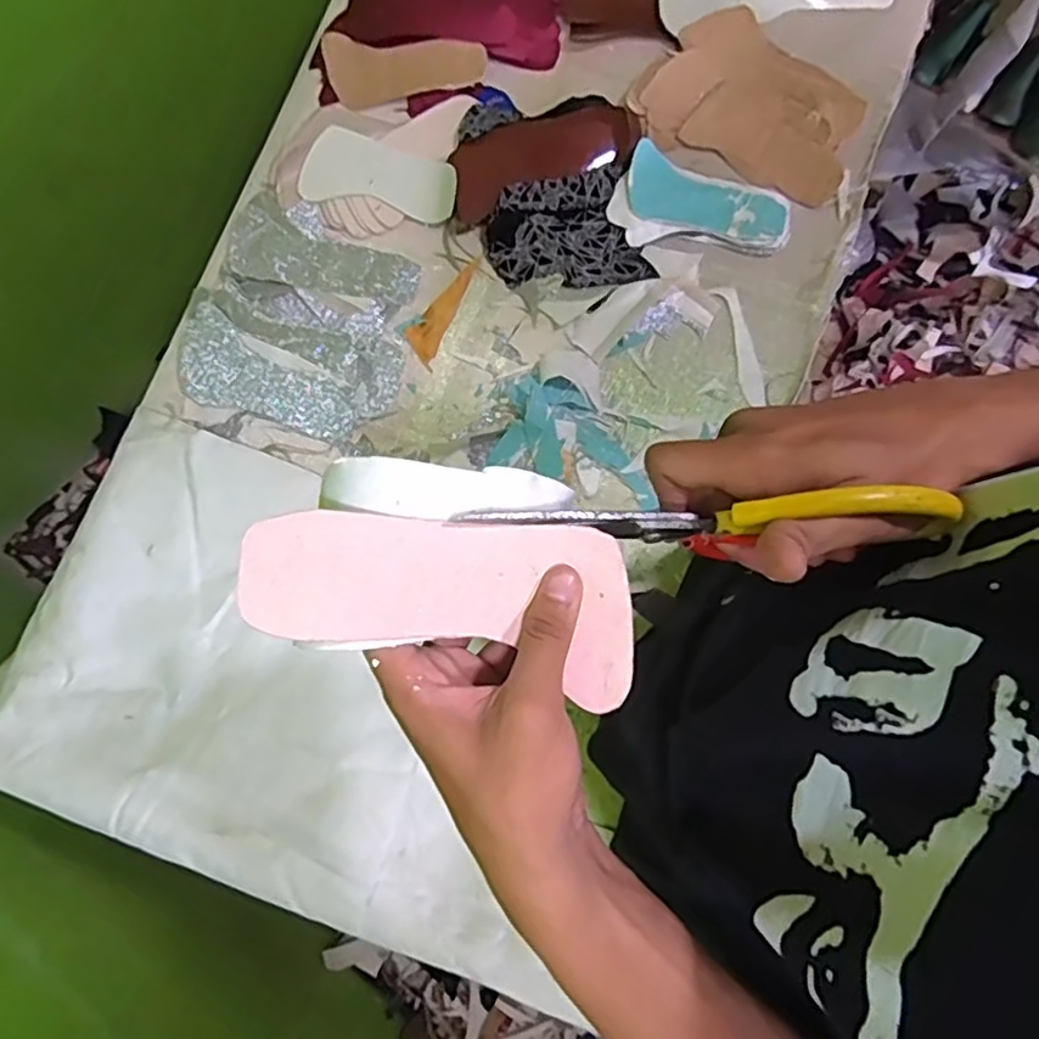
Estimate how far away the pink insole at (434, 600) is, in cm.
29.4
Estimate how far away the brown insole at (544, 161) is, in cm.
71.8
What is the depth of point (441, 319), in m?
0.717
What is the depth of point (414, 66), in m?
0.742
